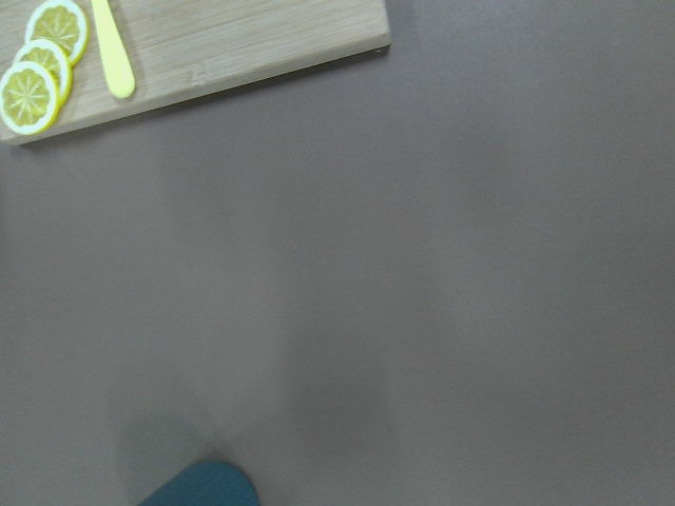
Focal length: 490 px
Tell me how far into the scene pixel (664,241) sits, measured from the camera. (Unit: millimeters)
Answer:
313 millimetres
distance camera pixel (317,439)
(Unit: millimeters)
Answer:
368 millimetres
Give me the range from the camera to pixel (537,139). (Unit: millimeters)
Answer:
329 millimetres
